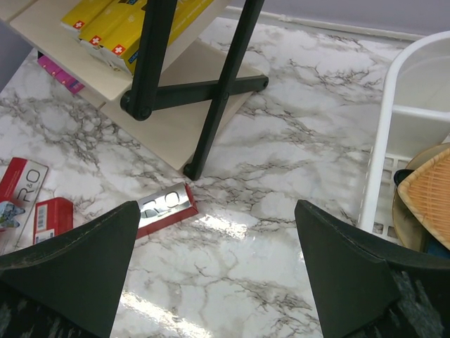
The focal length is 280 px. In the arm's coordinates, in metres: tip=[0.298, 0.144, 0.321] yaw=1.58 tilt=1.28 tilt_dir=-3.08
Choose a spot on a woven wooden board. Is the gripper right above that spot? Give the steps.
Woven wooden board: pixel (424, 190)
Spot straight below the gripper: (258, 259)
Offset right in the picture ≈ 0.221 m
Offset up in the picture ≈ 0.071 m
Picture right, in the arm's axes = (cos(yaw), sin(yaw)) = (cos(1.58), sin(1.58)) = (-0.009, 1.000)
Picture up, in the arm's axes = (-sin(yaw), cos(yaw)) = (-1.000, -0.009)
Move = offset right × picture right + offset up × picture up = 0.221 × (-0.009, 1.000) + 0.071 × (-1.000, -0.009) = (-0.073, 0.220) m
Goal = tip + move = (0.298, 0.144) + (-0.073, 0.220) = (0.225, 0.364) m
Length of the move = √((-0.073)² + 0.220²) = 0.232 m
Lined up (within 0.02 m)? 0.232 ≥ 0.02, so no
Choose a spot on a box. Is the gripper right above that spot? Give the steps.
Box: pixel (53, 215)
Spot straight below the gripper: (258, 259)
Offset right in the picture ≈ -0.345 m
Offset up in the picture ≈ 0.076 m
Picture right, in the arm's axes = (cos(yaw), sin(yaw)) = (cos(1.58), sin(1.58)) = (-0.009, 1.000)
Picture up, in the arm's axes = (-sin(yaw), cos(yaw)) = (-1.000, -0.009)
Move = offset right × picture right + offset up × picture up = -0.345 × (-0.009, 1.000) + 0.076 × (-1.000, -0.009) = (-0.073, -0.346) m
Goal = tip + move = (0.298, 0.144) + (-0.073, -0.346) = (0.225, -0.202) m
Length of the move = √((-0.073)² + (-0.346)²) = 0.354 m
Lined up (within 0.02 m)? 0.354 ≥ 0.02, so no
